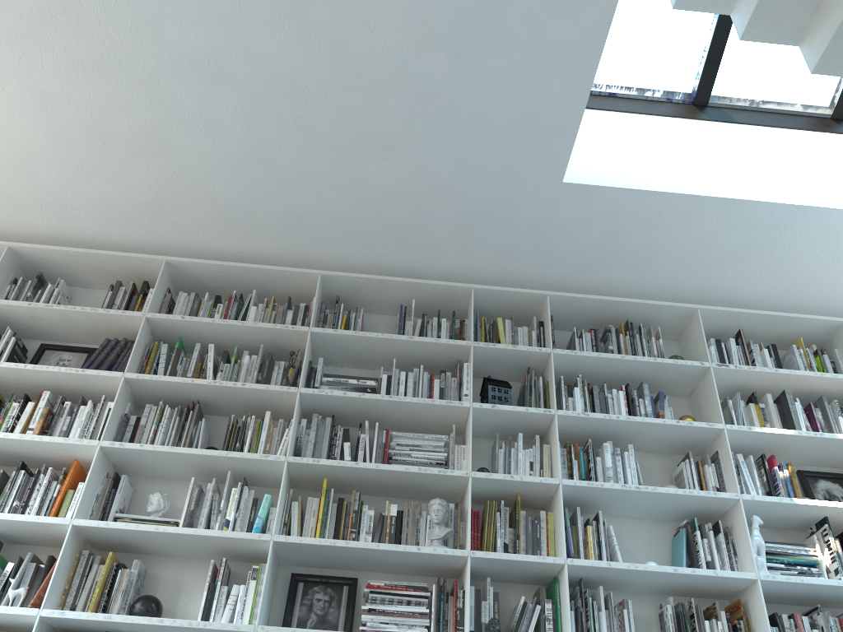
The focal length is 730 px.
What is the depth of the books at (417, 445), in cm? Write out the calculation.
Edges: (395, 444), (446, 444)
Physical span ≈ 25.5 cm
Span in pixels = 446 - 395 = 51 px
Depth = focal length * physical span / span in pixels = 730 * 25.5 / 51 = 365.0 cm
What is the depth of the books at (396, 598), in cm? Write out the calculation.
Edges: (364, 598), (428, 599)
Physical span ≈ 27.9 cm
Span in pixels = sqrt((428 - 364)^2 + (599 - 598)^2) = 64 px
Depth = focal length * physical span / span in pixels = 730 * 27.9 / 64 = 318.2 cm
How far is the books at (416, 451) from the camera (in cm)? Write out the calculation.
Edges: (393, 450), (446, 452)
Physical span ≈ 26.3 cm
Span in pixels = sqrt((446 - 393)^2 + (452 - 450)^2) = 53 px
Depth = focal length * physical span / span in pixels = 730 * 26.3 / 53 = 362.2 cm
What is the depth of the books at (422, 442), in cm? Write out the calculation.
Edges: (393, 441), (446, 443)
Physical span ≈ 26.3 cm
Span in pixels = sqrt((446 - 393)^2 + (443 - 441)^2) = 53 px
Depth = focal length * physical span / span in pixels = 730 * 26.3 / 53 = 362.2 cm
